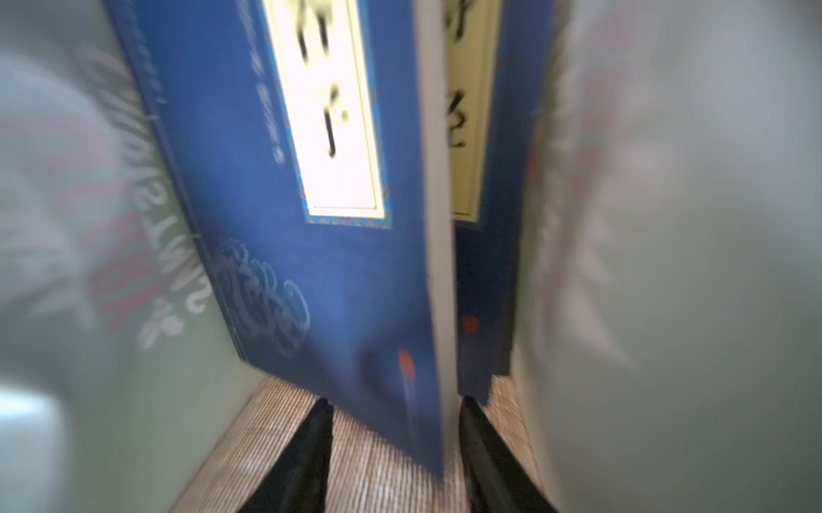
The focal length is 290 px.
[INFO] the navy book near (295, 98) distance along gripper axis: 28 millimeters
[INFO] lateral and vertical TCP move to the navy book near (295, 98): 31 millimeters left and 88 millimeters up
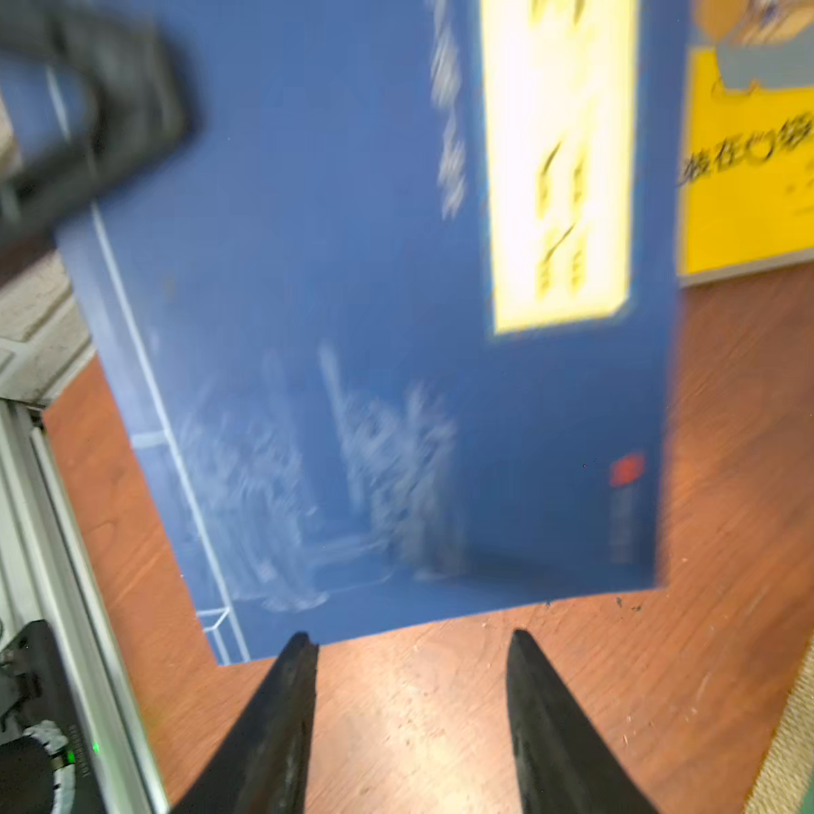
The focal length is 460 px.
[INFO] the navy book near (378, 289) distance along gripper axis: 38 millimeters
[INFO] lateral and vertical TCP move to the navy book: 10 millimeters left and 64 millimeters up
